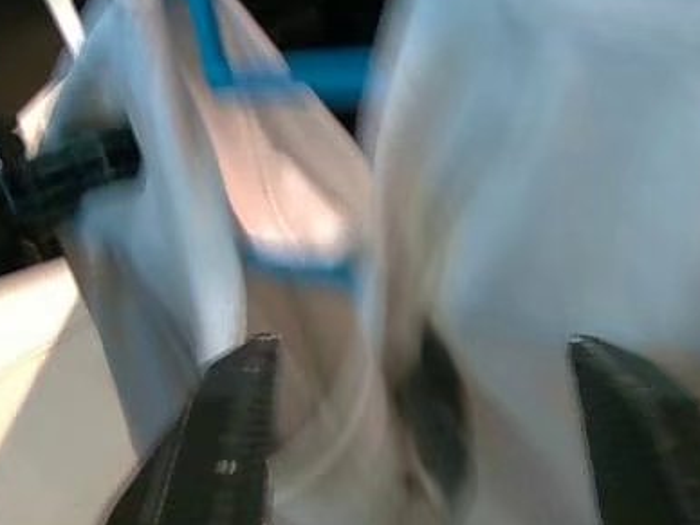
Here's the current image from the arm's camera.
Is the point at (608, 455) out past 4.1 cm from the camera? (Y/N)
Y
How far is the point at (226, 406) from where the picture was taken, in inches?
~3.5 in
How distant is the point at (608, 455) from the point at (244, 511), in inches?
~1.8 in
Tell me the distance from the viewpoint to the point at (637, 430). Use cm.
~8.6 cm
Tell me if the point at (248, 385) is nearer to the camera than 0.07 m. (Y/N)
N
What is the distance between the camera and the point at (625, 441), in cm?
~8.8 cm
